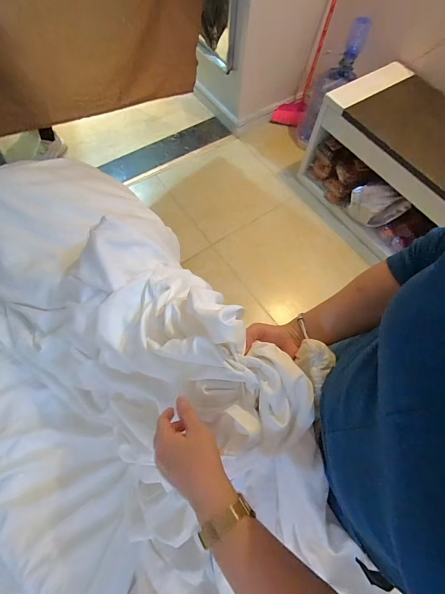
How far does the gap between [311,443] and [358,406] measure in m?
0.18

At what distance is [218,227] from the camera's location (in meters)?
1.73

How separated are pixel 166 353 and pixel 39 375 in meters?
0.44

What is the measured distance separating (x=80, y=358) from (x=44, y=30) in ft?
4.32

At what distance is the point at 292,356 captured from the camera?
47.3cm

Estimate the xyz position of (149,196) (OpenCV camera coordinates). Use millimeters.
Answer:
(-441, -606, 1859)

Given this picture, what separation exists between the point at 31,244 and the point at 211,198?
3.899ft

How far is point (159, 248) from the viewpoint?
0.75 meters

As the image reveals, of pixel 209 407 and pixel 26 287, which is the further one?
pixel 26 287

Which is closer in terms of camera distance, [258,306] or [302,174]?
[258,306]

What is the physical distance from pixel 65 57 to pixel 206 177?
840mm

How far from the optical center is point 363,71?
69.09 inches

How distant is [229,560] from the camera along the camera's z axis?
0.951ft

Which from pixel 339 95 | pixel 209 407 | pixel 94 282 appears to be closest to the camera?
pixel 209 407

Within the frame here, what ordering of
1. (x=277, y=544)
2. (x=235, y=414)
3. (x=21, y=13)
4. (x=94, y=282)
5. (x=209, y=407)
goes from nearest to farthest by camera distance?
1. (x=277, y=544)
2. (x=235, y=414)
3. (x=209, y=407)
4. (x=94, y=282)
5. (x=21, y=13)

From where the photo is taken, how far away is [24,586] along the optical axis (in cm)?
58.0

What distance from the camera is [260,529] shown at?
1.030 feet

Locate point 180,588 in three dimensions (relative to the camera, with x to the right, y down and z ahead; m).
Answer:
(-0.073, 0.511, 0.542)

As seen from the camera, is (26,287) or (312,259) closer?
(26,287)

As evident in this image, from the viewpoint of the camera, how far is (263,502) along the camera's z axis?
1.590ft

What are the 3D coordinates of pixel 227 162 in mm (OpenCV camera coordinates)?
(33, -832, 1916)

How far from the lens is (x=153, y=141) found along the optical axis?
200.8 cm

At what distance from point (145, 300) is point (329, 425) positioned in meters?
0.40
